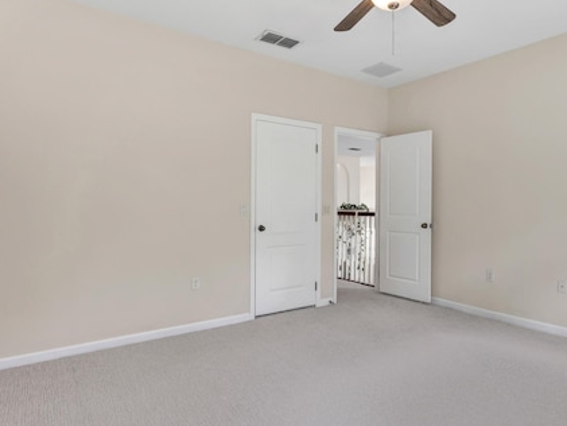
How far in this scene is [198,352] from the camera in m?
3.23

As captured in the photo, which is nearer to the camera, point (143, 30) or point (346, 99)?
point (143, 30)

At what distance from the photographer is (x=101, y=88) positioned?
10.9ft

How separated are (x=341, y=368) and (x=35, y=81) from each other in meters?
3.10

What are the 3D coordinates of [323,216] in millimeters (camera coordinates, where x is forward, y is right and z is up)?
(4587, 501, -38)

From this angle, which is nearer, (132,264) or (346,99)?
(132,264)

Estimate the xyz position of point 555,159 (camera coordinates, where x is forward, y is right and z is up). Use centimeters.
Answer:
(332, 253, 50)

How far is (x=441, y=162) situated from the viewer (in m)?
4.41

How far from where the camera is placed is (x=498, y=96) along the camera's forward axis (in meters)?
3.79

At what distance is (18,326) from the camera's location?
10.0ft

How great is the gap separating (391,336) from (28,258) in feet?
9.72

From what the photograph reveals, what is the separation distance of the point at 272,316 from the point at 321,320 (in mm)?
530

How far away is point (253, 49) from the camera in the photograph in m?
3.99

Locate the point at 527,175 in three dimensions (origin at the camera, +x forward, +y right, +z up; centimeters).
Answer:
(355, 240, 37)

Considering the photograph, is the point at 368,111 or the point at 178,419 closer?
the point at 178,419

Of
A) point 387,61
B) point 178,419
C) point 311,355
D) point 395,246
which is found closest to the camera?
point 178,419

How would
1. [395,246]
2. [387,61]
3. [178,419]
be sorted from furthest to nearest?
[395,246] > [387,61] > [178,419]

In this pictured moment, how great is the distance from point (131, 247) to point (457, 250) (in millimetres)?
3348

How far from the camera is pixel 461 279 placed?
4.17 m

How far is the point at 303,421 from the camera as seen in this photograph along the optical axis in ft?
7.06

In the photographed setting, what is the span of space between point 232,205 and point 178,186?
553 mm

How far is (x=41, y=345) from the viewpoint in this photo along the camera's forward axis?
3.13 m

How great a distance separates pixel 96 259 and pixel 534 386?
3366 mm
